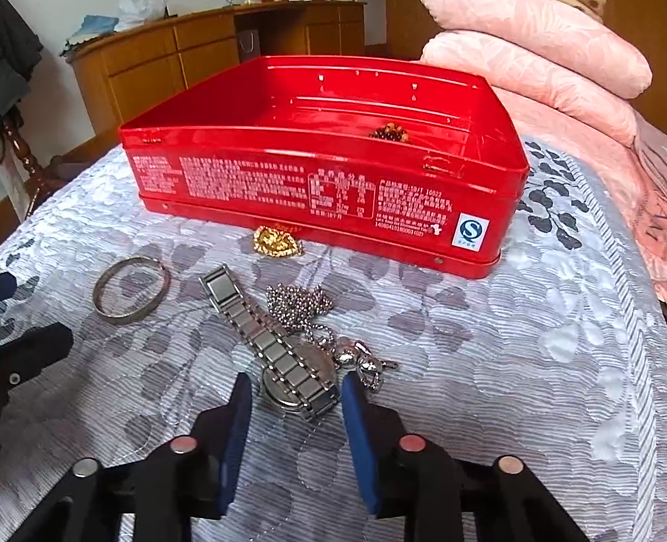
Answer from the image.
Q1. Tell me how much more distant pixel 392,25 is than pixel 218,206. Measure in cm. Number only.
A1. 294.7

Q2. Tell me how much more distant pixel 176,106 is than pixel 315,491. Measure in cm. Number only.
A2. 12.5

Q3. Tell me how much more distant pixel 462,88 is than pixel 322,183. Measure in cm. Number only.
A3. 12.4

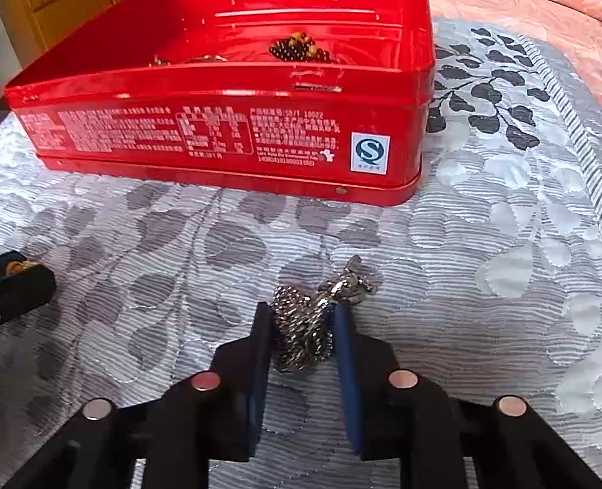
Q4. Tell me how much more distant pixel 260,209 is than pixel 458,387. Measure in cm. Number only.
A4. 5.6

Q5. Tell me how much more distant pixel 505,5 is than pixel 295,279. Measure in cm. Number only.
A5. 36.2

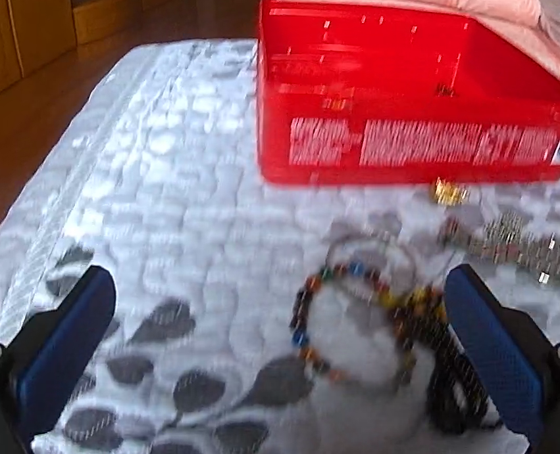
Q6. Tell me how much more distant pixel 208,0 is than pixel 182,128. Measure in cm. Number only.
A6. 209.3

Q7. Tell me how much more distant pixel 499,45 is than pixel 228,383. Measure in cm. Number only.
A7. 17.6

